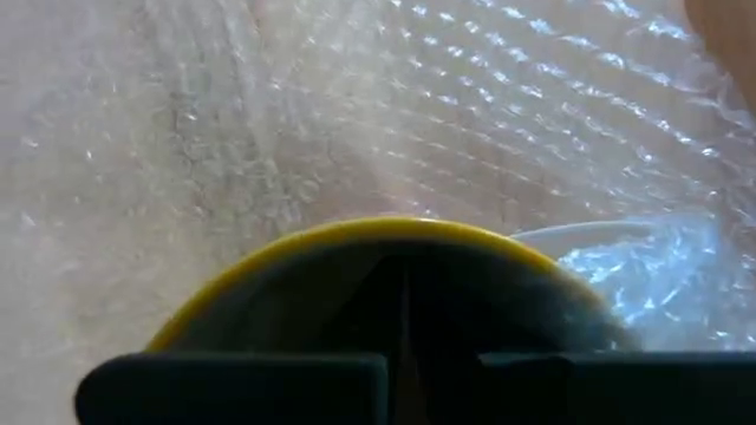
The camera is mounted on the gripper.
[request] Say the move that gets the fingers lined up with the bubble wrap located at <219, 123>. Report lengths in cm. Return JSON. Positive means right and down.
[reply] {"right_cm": -6, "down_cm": -4}
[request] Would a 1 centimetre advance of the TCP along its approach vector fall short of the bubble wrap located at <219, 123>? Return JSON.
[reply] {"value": true}
